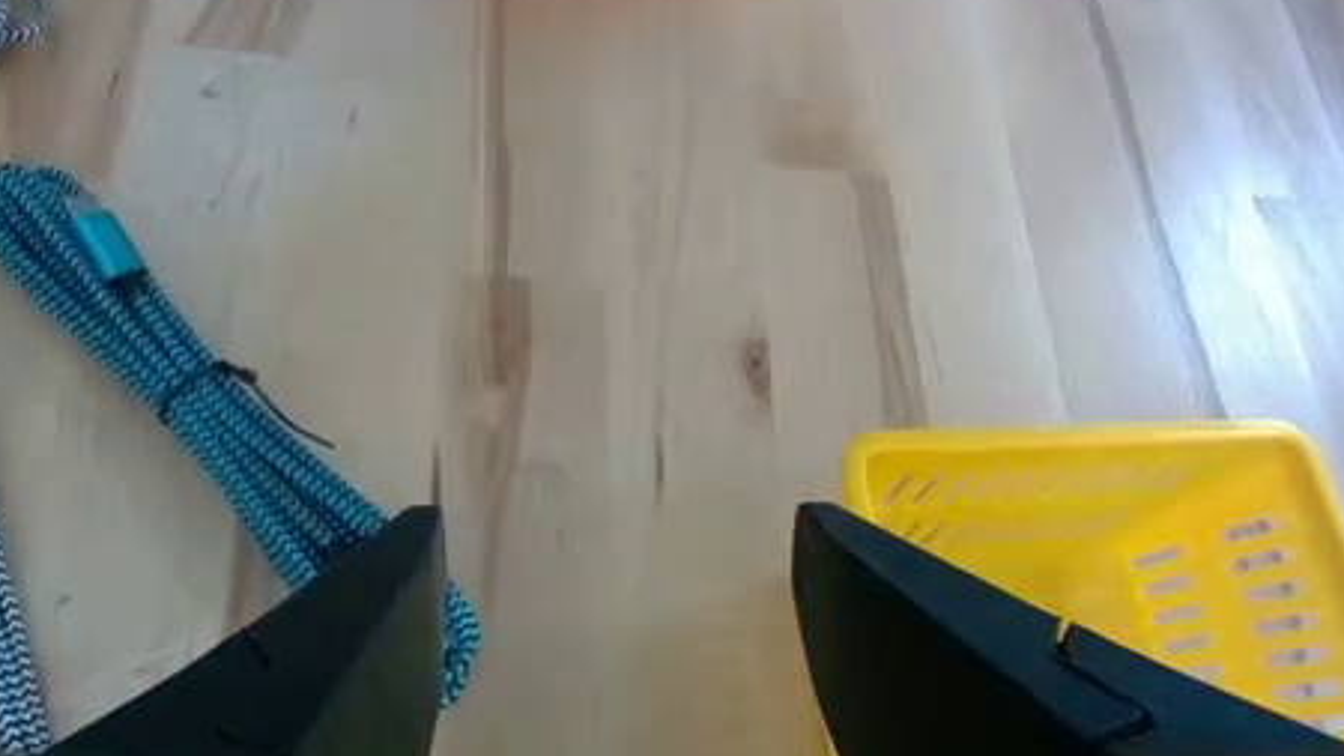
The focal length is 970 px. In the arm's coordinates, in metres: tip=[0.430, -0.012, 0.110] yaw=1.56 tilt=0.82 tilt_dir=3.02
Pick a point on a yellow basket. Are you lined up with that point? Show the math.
Yellow basket: pixel (1163, 530)
Spot straight below the gripper: (530, 716)
Gap right in the image ~ 0.153 m
Gap up in the image ~ 0.044 m
Image right, in the arm's axes = (cos(yaw), sin(yaw)) = (cos(1.56), sin(1.56)) = (0.011, 1.000)
Image up, in the arm's axes = (-sin(yaw), cos(yaw)) = (-1.000, 0.011)
Move = gap right * image right + gap up * image up = 0.153 * (0.011, 1.000) + 0.044 * (-1.000, 0.011) = (-0.042, 0.153) m
Goal = tip + move = (0.430, -0.012) + (-0.042, 0.153) = (0.388, 0.141) m
Distance to move = sqrt((-0.042)**2 + 0.153**2) = 0.159 m
Lined up (within 0.02 m)? 0.159 >= 0.02, so no
